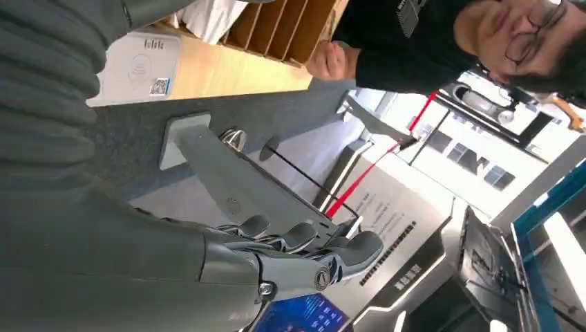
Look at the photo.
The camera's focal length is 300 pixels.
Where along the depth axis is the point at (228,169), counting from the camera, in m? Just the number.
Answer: 1.51
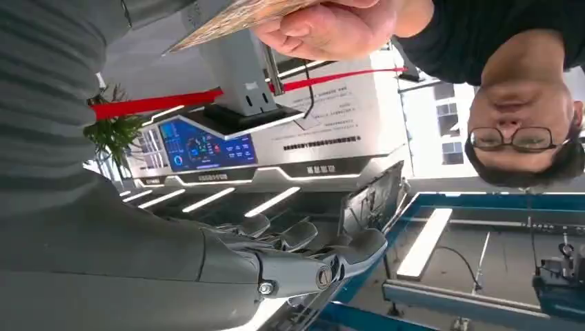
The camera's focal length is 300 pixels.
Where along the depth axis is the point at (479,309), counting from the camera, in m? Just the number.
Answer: 1.97
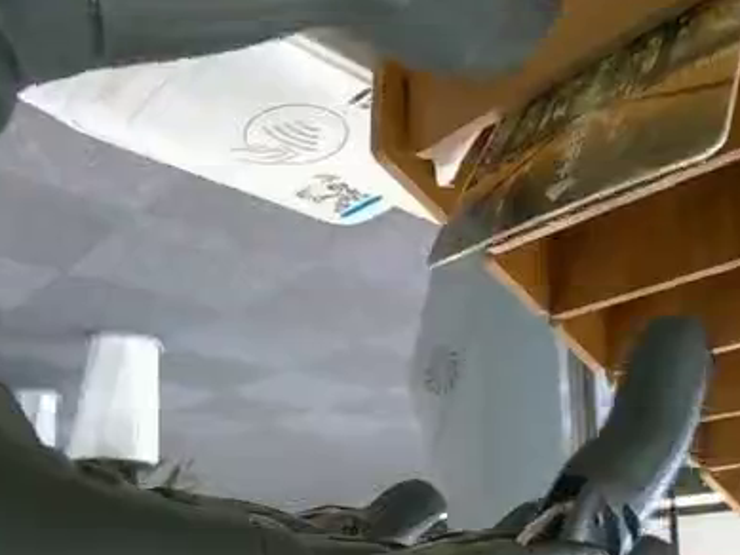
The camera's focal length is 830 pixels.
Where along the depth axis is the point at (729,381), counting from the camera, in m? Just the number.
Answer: 0.21
